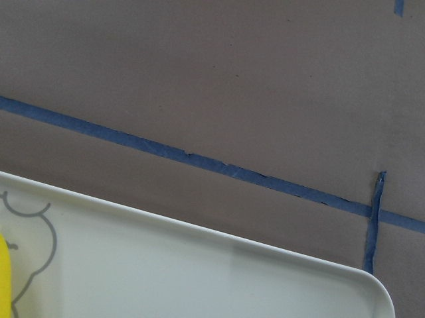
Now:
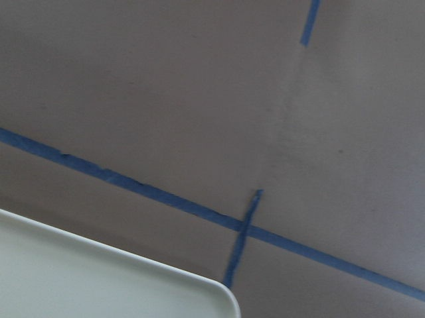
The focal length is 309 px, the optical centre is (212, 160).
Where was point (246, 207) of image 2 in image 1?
[372, 190]
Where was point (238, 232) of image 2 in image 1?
[369, 218]
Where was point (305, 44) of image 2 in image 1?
[400, 13]
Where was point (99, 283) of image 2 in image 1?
[243, 281]
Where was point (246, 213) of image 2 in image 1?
[373, 198]
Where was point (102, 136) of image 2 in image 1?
[221, 132]
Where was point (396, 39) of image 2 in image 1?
out of view
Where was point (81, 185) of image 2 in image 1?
[209, 183]
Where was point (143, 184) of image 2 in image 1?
[267, 176]
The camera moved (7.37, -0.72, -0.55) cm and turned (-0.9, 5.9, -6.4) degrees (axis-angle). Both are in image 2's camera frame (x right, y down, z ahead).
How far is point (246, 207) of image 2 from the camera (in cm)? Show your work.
In image 1: (372, 190)
Lens distortion: small
Without the rotation = (372, 190) rotated by (0.9, -5.9, 6.4) degrees = (330, 199)
Disparity in x = 330 − 246 = 84 px
Pixels from centre = 330 − 212 = 118 px
Depth = (focal length × move right − pixels from centre × move ahead) ÷ disparity = (309 × 7.37 − 118 × (-0.55)) ÷ 84 = (2277.33 − (-64.9)) ÷ 84 = 2342.23 ÷ 84 = 27.9 cm
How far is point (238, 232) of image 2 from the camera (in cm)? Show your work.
In image 1: (369, 218)
Lens distortion: small
Without the rotation = (369, 218) rotated by (0.9, -5.9, 6.4) degrees = (324, 225)
Disparity in x = 324 − 238 = 86 px
Pixels from centre = 324 − 212 = 112 px
Depth = (focal length × move right − pixels from centre × move ahead) ÷ disparity = (309 × 7.37 − 112 × (-0.55)) ÷ 86 = (2277.33 − (-61.6)) ÷ 86 = 2338.93 ÷ 86 = 27.2 cm
